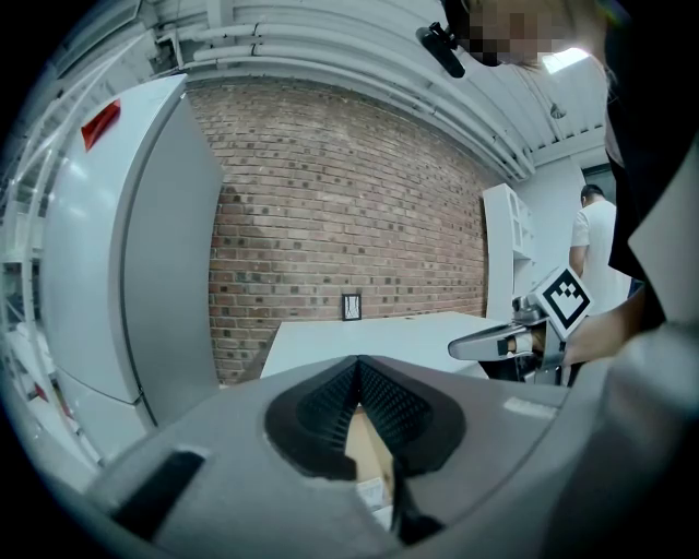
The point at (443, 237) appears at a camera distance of 1.21 m.
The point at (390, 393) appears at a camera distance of 0.07 m.
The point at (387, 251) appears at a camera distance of 1.03 m.
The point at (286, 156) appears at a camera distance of 0.81 m.
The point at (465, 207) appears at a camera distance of 1.33 m.
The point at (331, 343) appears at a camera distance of 0.59 m.
